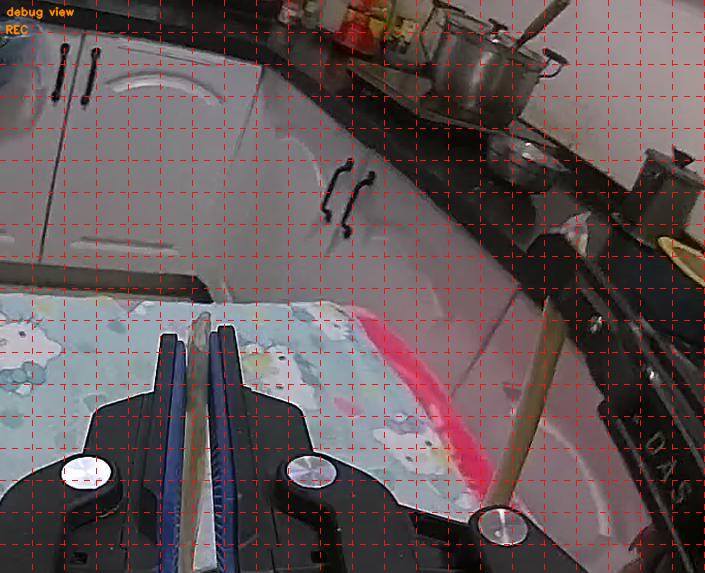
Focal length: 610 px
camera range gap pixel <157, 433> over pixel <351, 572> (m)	0.022
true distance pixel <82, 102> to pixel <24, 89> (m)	0.129
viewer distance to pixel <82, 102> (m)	1.136
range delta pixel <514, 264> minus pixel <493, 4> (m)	-0.723
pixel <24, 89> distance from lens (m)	1.054
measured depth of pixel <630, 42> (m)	1.174
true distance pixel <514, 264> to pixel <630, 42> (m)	0.763
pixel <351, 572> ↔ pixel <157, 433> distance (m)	0.038
